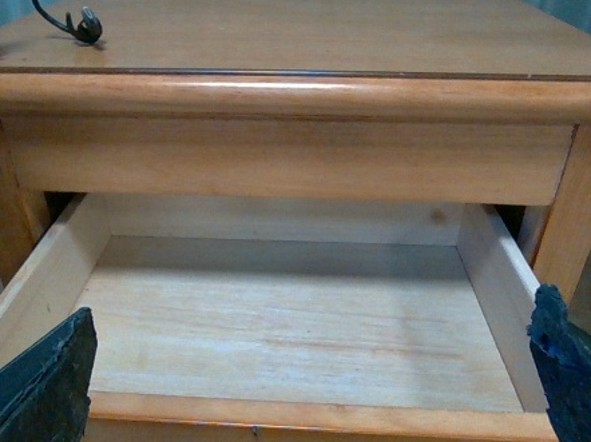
lateral delta fingertips to the drawer at pixel (234, 414)
Answer in millimetres. Positive means right. Answer: -19
Robot self-check: advance 58 mm in gripper direction; still short of the drawer at pixel (234, 414)? Answer: Yep
Which direction, up or down in its own view, must the hand go to point right at the drawer at pixel (234, 414)? Answer: down
